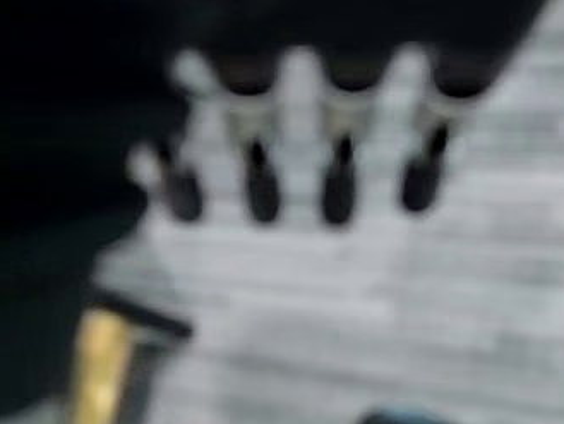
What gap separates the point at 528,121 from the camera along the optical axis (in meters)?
0.633

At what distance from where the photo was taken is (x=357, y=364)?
593 mm

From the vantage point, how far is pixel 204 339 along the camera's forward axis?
0.660 meters

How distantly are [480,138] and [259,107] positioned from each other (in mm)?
553

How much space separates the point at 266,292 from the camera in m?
0.657

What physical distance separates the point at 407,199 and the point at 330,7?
0.313 ft

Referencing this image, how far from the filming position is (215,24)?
85 mm

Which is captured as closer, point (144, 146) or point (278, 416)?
point (144, 146)

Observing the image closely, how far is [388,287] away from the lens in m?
0.615

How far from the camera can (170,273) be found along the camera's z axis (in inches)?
27.79

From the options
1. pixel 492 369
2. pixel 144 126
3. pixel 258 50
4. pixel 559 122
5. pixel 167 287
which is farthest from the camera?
pixel 167 287

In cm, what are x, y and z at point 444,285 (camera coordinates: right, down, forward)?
(18.4, 8.2, 59.6)

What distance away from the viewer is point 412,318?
0.594 m

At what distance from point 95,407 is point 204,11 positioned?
0.575 m

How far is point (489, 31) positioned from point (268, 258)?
0.581 m

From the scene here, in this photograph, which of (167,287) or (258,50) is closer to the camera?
(258,50)

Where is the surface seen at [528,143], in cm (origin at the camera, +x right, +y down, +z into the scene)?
(28.0, -7.6, 62.4)

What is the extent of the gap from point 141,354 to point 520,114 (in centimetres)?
54.1

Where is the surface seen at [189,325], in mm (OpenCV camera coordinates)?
(-114, 138, 655)

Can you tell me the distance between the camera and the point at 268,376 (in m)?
0.619

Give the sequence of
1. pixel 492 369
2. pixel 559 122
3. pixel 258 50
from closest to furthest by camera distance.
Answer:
pixel 258 50, pixel 492 369, pixel 559 122

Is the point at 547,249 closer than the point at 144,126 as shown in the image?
No
